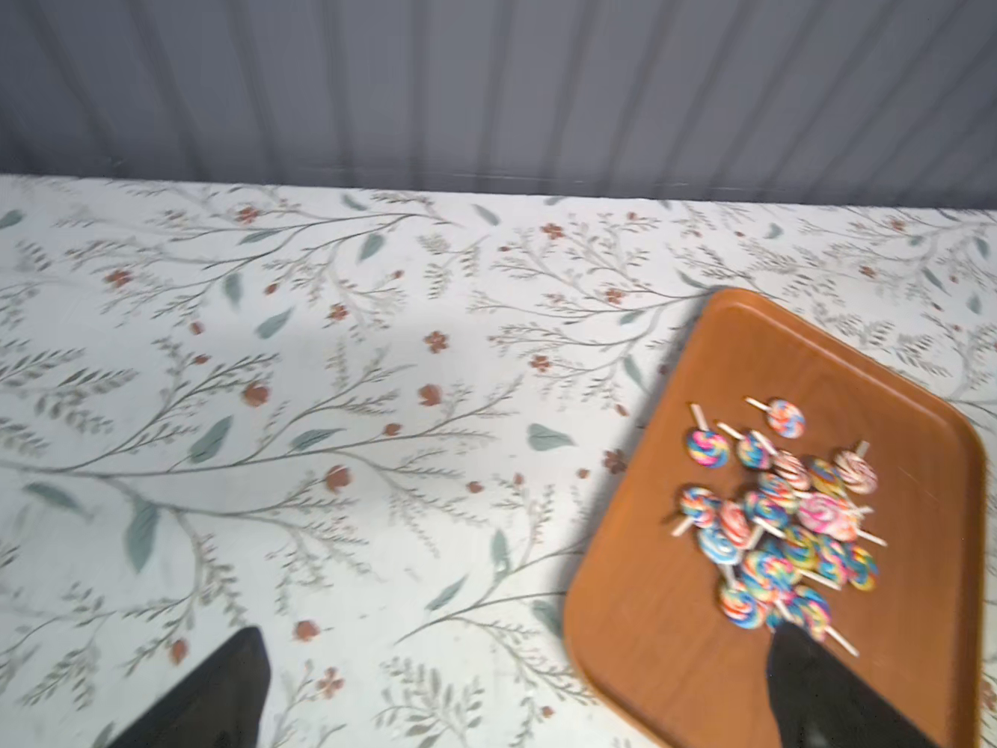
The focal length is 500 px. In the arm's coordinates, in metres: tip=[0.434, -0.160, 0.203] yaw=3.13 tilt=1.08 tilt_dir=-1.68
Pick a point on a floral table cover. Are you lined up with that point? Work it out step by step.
Floral table cover: at (166, 413)
Going straight down, the gripper lands at: (445, 701)
Error right in the picture ~ -0.174 m
Error up in the picture ~ 0.134 m
Picture right, in the arm's axes = (cos(yaw), sin(yaw)) = (cos(3.13), sin(3.13)) = (-1.000, 0.012)
Picture up, in the arm's axes = (-sin(yaw), cos(yaw)) = (-0.012, -1.000)
Move = error right * picture right + error up * picture up = -0.174 * (-1.000, 0.012) + 0.134 * (-0.012, -1.000) = (0.172, -0.136) m
New position = tip + move = (0.434, -0.160) + (0.172, -0.136) = (0.606, -0.296) m
Distance to move = sqrt(0.172**2 + (-0.136)**2) = 0.219 m
Lined up (within 0.02 m)? 0.219 >= 0.02, so no
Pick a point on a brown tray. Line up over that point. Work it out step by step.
Brown tray: at (665, 659)
Going straight down, the gripper lands at: (445, 701)
Error right in the picture ~ 0.116 m
Error up in the picture ~ 0.018 m
Picture right, in the arm's axes = (cos(yaw), sin(yaw)) = (cos(3.13), sin(3.13)) = (-1.000, 0.012)
Picture up, in the arm's axes = (-sin(yaw), cos(yaw)) = (-0.012, -1.000)
Move = error right * picture right + error up * picture up = 0.116 * (-1.000, 0.012) + 0.018 * (-0.012, -1.000) = (-0.116, -0.017) m
New position = tip + move = (0.434, -0.160) + (-0.116, -0.017) = (0.318, -0.177) m
Distance to move = sqrt((-0.116)**2 + (-0.017)**2) = 0.117 m
Lined up to begin with (within 0.02 m)? 0.117 >= 0.02, so no
